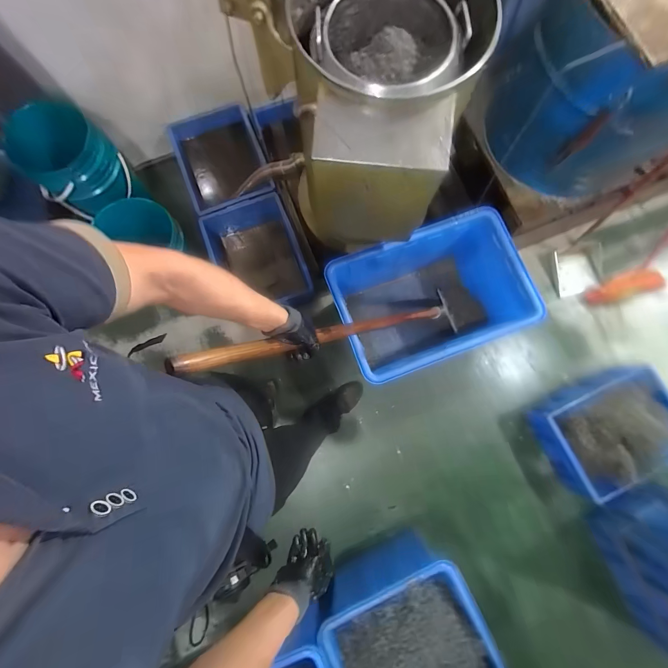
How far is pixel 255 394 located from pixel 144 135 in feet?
4.30

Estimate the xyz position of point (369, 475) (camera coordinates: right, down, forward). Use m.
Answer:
(0.146, 0.584, 1.255)

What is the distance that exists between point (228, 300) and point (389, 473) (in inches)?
40.62

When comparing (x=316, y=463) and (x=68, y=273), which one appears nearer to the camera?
(x=68, y=273)

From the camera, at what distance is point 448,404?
1.23 metres

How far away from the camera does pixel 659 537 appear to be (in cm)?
99.4

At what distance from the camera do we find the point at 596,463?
1.12 m

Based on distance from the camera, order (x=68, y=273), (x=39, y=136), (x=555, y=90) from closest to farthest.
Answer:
1. (x=68, y=273)
2. (x=555, y=90)
3. (x=39, y=136)

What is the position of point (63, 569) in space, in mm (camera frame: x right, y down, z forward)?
(-141, 123, 159)

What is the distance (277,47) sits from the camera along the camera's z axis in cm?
67.9

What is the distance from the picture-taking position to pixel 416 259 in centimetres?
123.8

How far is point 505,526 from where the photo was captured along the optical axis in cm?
116.0

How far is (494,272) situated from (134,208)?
1.40m

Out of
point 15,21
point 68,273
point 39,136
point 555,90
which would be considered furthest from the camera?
point 39,136

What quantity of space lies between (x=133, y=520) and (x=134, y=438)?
68 millimetres

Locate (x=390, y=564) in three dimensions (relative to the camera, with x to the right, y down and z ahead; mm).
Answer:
(192, 779, 1034)

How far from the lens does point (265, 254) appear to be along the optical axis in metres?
1.93

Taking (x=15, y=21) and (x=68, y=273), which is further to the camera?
(x=15, y=21)

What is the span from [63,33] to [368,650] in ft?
7.21

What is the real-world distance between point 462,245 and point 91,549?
136.3 centimetres

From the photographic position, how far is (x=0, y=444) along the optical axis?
16.3 centimetres

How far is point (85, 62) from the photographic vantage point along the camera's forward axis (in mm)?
1121

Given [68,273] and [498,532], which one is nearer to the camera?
[68,273]
